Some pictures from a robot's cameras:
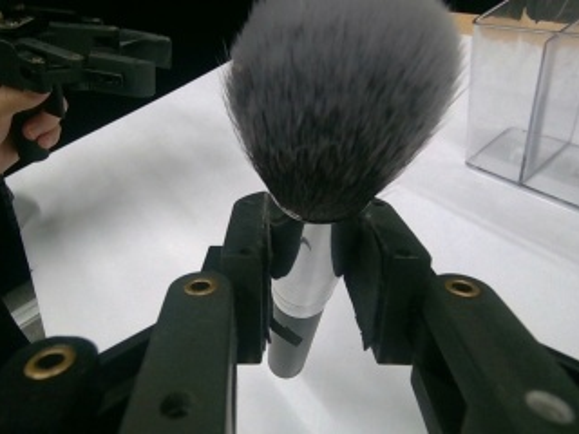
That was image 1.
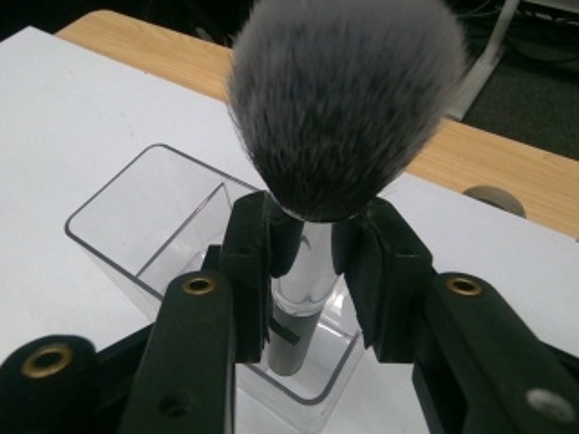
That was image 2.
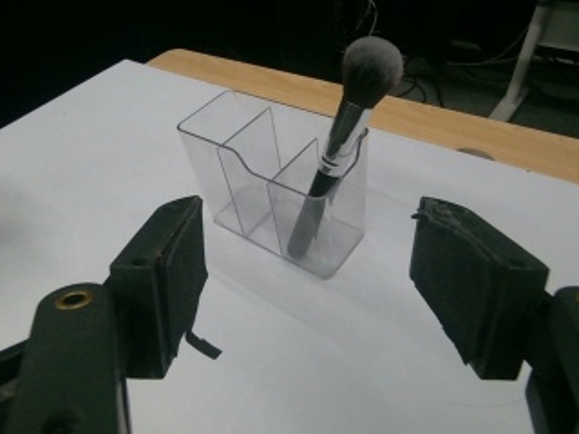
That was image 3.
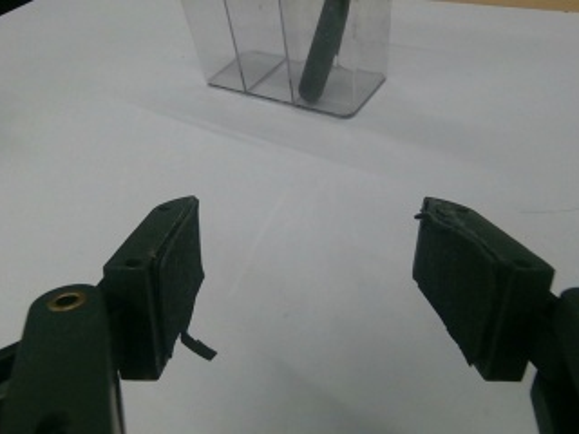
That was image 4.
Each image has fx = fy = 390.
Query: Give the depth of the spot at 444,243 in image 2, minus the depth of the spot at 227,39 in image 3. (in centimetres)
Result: -117.8cm
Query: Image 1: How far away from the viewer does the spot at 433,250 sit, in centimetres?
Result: Approx. 24.2cm
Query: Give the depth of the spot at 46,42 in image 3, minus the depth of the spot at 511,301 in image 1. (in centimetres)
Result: 68.2cm
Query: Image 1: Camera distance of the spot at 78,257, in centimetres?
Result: Approx. 31.9cm
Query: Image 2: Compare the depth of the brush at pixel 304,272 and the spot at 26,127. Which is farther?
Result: The spot at 26,127
